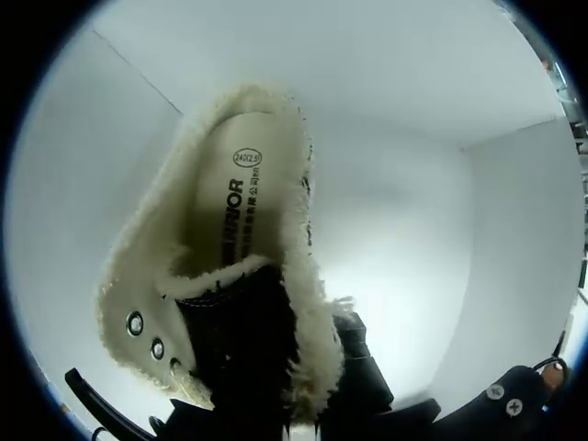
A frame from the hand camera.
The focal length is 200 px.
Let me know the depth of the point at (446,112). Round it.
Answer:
Maybe 14 cm.
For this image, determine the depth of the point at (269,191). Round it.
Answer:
The camera is 11 cm from the point at (269,191).
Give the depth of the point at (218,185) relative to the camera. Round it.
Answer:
Roughly 11 cm.
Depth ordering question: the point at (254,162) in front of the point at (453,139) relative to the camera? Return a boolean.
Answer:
true
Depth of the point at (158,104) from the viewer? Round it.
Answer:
That's 11 cm.
